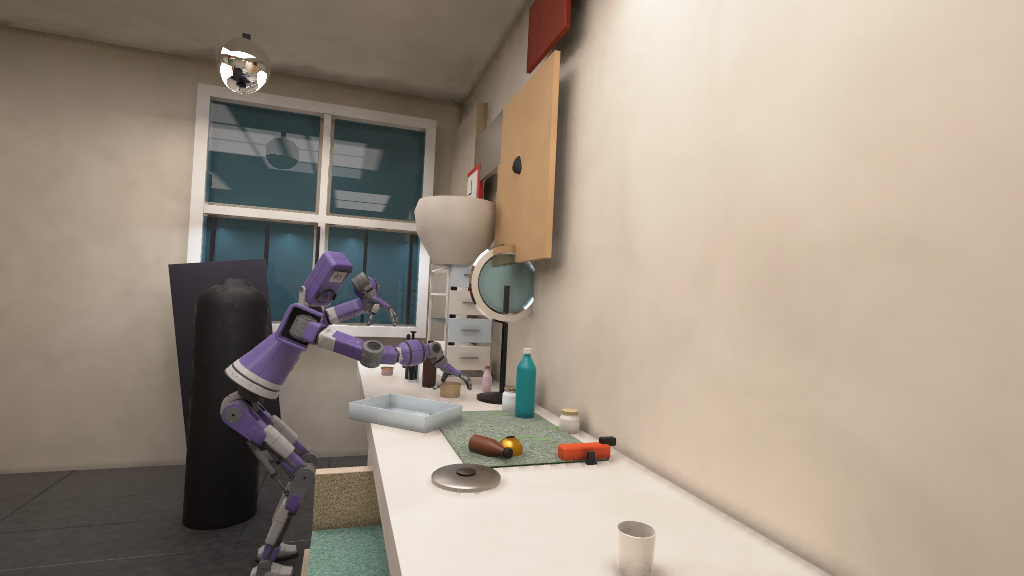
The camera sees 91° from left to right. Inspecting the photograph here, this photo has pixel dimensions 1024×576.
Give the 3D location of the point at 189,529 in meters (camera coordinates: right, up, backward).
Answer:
(-1.682, -1.259, -2.632)

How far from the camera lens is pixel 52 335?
3343 millimetres

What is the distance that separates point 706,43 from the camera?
1323mm

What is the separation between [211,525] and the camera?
2.638 meters

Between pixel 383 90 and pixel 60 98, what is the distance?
2117 millimetres

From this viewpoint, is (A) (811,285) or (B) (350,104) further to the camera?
(B) (350,104)

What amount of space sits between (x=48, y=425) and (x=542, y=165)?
12.127 ft

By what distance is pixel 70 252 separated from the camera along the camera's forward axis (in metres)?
3.377

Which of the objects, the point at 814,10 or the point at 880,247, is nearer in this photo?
the point at 880,247

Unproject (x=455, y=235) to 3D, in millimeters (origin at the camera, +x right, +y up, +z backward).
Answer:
(-295, 274, -2634)

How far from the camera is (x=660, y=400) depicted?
56.37 inches

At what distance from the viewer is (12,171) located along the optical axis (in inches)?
129.25

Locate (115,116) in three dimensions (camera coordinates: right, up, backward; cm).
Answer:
(-272.1, 117.7, -346.3)

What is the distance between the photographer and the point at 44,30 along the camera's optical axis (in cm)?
331.8

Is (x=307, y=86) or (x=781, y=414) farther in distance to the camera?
(x=307, y=86)

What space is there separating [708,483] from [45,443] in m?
4.163

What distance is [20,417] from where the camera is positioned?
10.783 feet

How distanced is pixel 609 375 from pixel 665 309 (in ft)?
1.241

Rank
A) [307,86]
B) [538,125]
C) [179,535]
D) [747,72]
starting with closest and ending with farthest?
1. [747,72]
2. [538,125]
3. [179,535]
4. [307,86]

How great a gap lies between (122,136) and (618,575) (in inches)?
163.90

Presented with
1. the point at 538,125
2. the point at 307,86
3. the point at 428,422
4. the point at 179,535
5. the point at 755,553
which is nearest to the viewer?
the point at 755,553

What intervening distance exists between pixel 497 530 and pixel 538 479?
32.3 cm

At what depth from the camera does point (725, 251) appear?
3.994 ft
